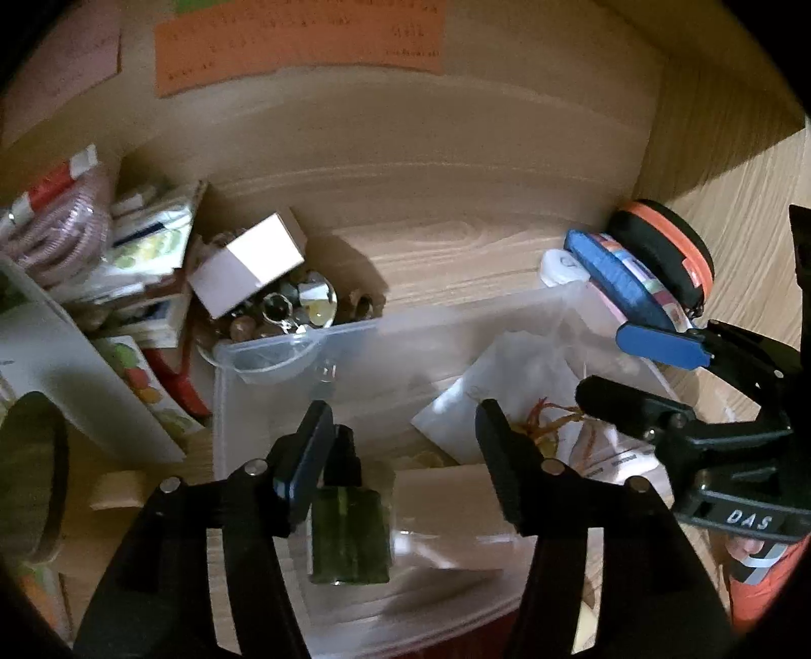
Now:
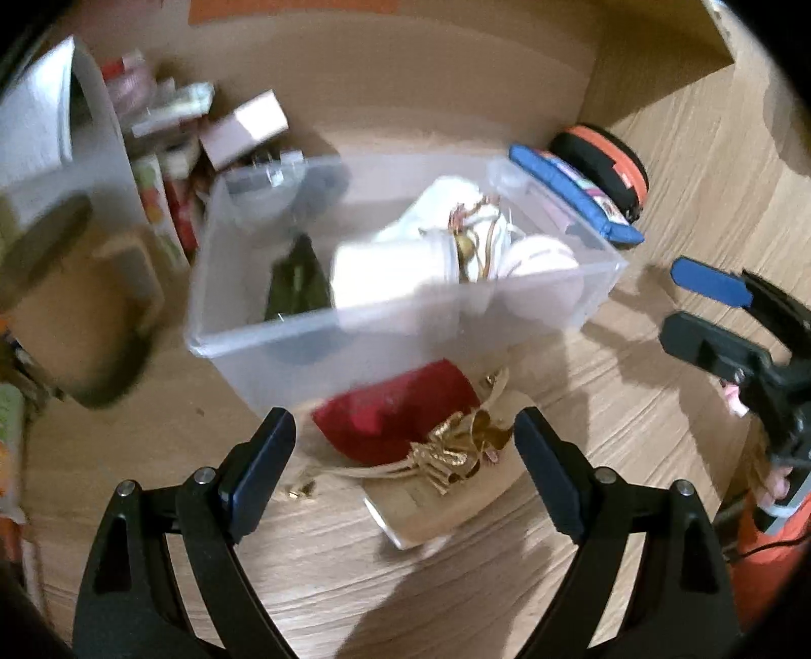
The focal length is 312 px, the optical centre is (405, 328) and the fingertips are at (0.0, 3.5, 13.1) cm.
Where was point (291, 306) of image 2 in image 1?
[340, 547]
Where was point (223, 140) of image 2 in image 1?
[221, 286]
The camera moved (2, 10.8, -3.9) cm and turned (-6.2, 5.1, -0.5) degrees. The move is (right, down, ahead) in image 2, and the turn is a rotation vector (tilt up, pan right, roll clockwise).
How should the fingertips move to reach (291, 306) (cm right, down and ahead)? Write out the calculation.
Match in image 1: (340, 547)
Lens distortion: too large to triangulate
Depth ≈ 15.7 cm
Right of the camera ≈ -6.0 cm
Down from the camera ≈ -1.2 cm
Offset = (right, down, depth) - fingertips = (-6.0, -1.2, 15.7) - (0.0, 3.5, 13.1) = (-6.0, -4.7, 2.6) cm
Between the fingers? no
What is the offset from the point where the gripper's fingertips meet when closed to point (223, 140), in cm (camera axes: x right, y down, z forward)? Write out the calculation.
Match in image 1: (221, 286)
Lens distortion: too large to triangulate
Depth ≈ 18.9 cm
Right of the camera ≈ -14.9 cm
Down from the camera ≈ -15.5 cm
Offset = (right, down, depth) - fingertips = (-14.9, -15.5, 18.9) - (0.0, 3.5, 13.1) = (-14.9, -19.0, 5.8) cm
Between the fingers? no
